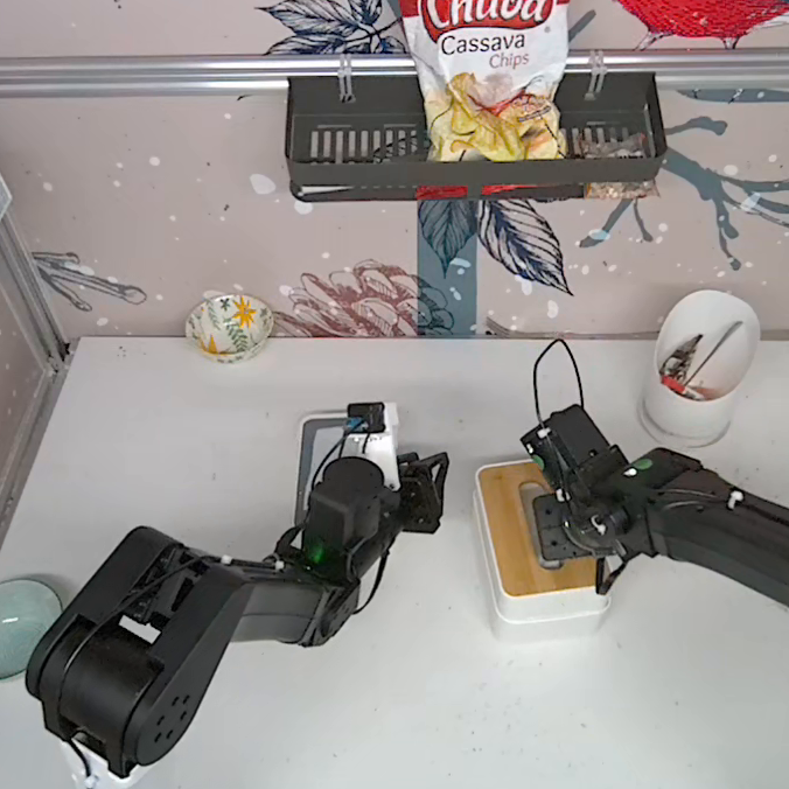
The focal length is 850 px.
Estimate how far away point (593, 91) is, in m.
0.932
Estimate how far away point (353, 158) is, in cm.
94.2
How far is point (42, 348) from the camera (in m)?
1.237
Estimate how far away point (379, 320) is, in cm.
125.1
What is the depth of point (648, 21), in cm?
94.4
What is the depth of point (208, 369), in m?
1.186
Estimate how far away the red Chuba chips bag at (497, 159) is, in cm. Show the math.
Actual size ≈ 15.0 cm
Endpoints: (426, 160), (568, 158)
Size in the image = √((568 - 426)² + (160 - 158)²) = 142 px
Depth = focal length × actual size / size in the image = 850 × 15.0 / 142 = 89.8 cm
